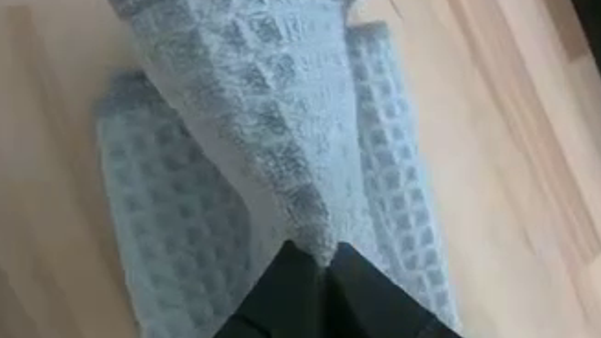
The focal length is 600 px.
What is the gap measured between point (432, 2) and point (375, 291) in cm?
17.7

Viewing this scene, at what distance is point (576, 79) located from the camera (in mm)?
270

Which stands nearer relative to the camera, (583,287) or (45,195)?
(45,195)

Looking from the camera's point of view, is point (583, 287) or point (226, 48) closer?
point (226, 48)

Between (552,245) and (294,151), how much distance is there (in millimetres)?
178

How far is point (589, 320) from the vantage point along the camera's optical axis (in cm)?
26.0

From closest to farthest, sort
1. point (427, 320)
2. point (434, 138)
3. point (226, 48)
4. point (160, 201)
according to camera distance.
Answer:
point (427, 320)
point (226, 48)
point (160, 201)
point (434, 138)

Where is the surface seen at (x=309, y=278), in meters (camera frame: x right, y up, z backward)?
(0.001, -0.016, -0.088)

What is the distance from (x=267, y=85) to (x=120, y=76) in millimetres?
74

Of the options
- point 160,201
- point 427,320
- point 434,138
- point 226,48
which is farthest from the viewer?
point 434,138

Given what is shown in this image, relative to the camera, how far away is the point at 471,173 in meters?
0.24

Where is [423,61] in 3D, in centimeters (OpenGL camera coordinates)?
(4.7, 4.1, -23.1)

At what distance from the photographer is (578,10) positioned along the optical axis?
10.75 inches

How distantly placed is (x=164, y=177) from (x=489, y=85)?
0.15 meters

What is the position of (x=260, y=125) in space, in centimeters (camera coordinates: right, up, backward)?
(-0.8, 0.8, -11.5)

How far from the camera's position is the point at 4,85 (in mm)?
162

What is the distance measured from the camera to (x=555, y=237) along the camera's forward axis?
25.5 cm

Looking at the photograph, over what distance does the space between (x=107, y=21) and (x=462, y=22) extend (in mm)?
140

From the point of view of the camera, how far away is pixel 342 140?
131mm

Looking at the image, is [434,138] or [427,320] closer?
[427,320]

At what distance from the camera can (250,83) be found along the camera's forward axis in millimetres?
116

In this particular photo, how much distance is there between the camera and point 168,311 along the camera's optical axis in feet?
0.52

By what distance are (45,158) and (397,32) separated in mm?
134
